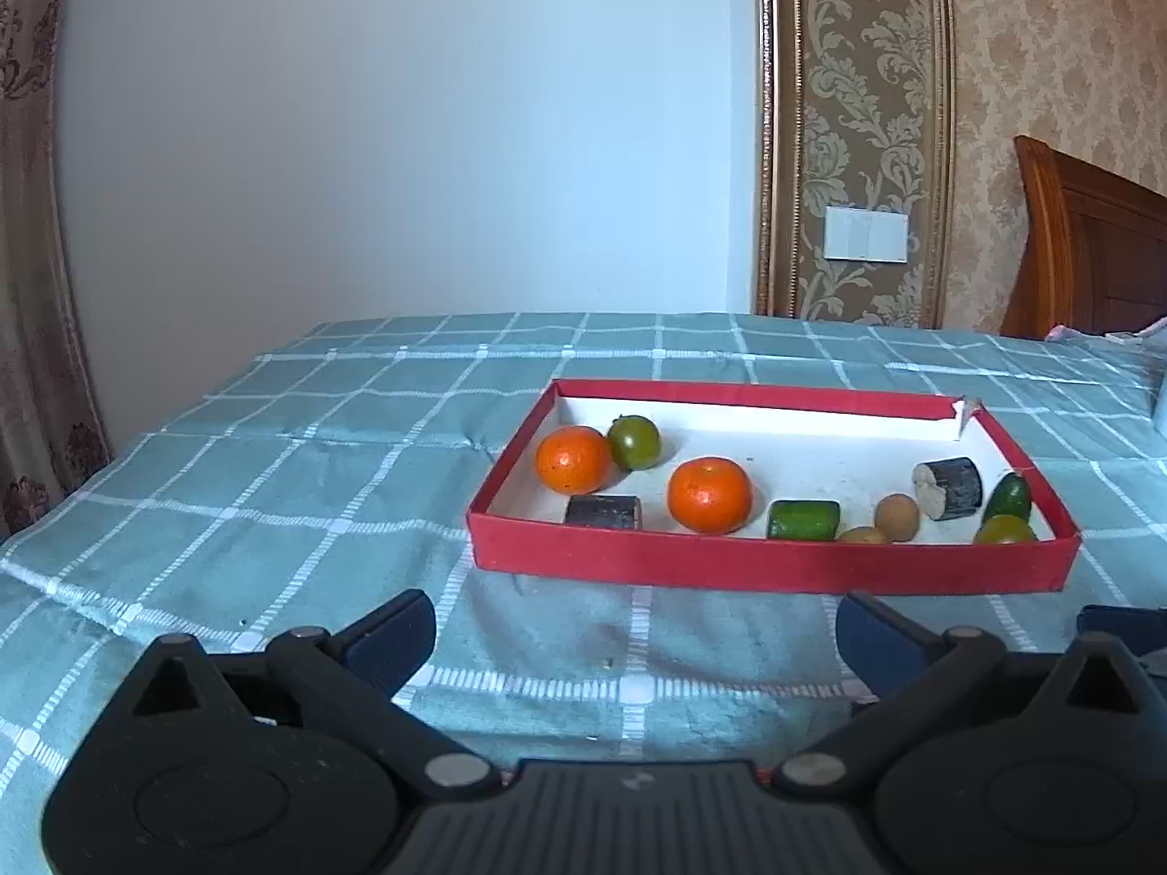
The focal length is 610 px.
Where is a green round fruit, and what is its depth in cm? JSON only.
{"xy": [632, 437], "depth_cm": 37.3}
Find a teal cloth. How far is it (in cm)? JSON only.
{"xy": [310, 488], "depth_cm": 36.3}
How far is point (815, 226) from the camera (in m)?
0.934
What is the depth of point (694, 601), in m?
0.277
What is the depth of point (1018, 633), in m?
0.239
